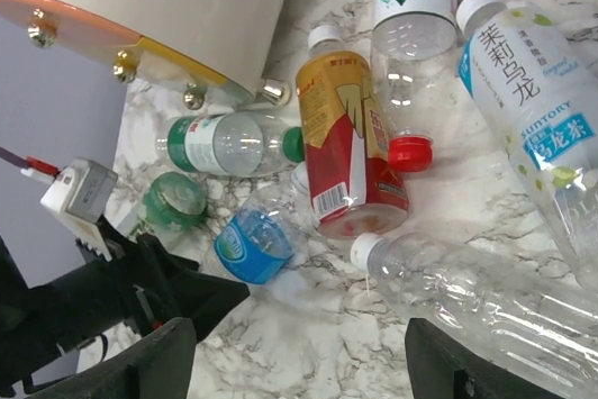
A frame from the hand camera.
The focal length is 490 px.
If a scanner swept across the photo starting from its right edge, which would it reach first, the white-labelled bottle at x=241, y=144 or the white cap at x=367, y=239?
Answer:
The white cap.
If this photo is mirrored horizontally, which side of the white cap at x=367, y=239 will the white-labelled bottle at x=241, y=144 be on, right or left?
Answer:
Right.
